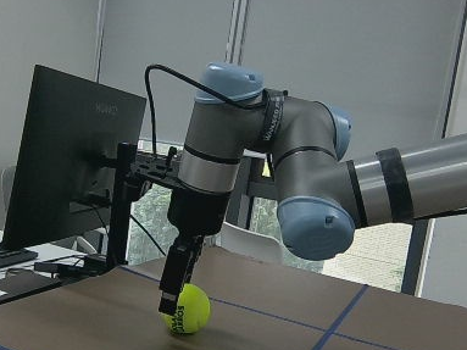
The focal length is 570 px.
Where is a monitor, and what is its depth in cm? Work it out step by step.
Location: (79, 118)
Endpoints: (60, 238), (90, 81)
Apparent size = sqrt((90 - 60)^2 + (238 - 81)^2) = 160 px
Real size: about 31.2 cm
Distance from the camera = focal length * real size / apparent size = 570 * 31.2 / 160 = 111.2 cm
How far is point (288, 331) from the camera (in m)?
0.859
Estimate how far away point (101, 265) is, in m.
1.323
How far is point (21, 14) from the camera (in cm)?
238.0
